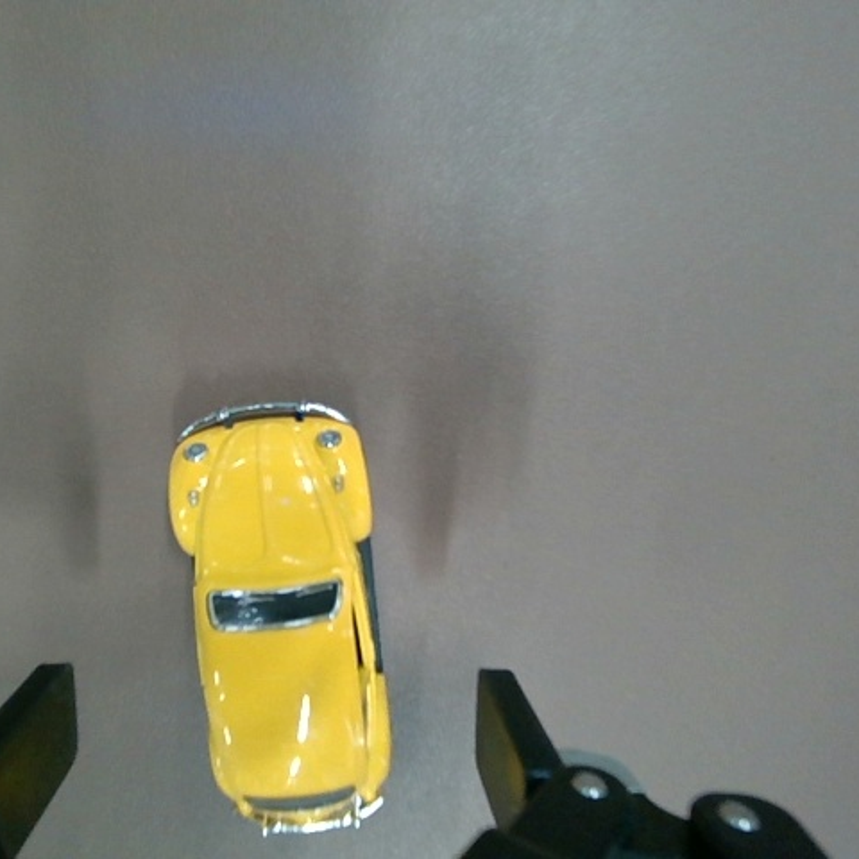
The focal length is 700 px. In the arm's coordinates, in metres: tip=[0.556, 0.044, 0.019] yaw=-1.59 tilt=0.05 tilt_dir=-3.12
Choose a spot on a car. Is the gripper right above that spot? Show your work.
Car: at (271, 493)
Spot straight below the gripper: (282, 684)
Error right in the image ≈ -0.001 m
Error up in the image ≈ 0.047 m
Image right, in the arm's axes = (cos(yaw), sin(yaw)) = (cos(-1.59), sin(-1.59)) = (-0.019, -1.000)
Image up, in the arm's axes = (-sin(yaw), cos(yaw)) = (1.000, -0.019)
Move = error right × image right + error up × image up = -0.001 × (-0.019, -1.000) + 0.047 × (1.000, -0.019) = (0.047, 0.000) m
New position = tip + move = (0.556, 0.044) + (0.047, 0.000) = (0.603, 0.044) m
Length of the move = √(0.047² + 0.000²) = 0.047 m
Lined up (within 0.02 m)? 0.047 ≥ 0.02, so no
